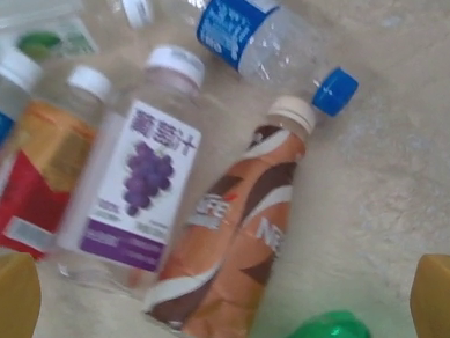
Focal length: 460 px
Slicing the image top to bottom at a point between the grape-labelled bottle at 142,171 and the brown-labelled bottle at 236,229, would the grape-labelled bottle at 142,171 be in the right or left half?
Left
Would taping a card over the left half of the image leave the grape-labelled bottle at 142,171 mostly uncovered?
No
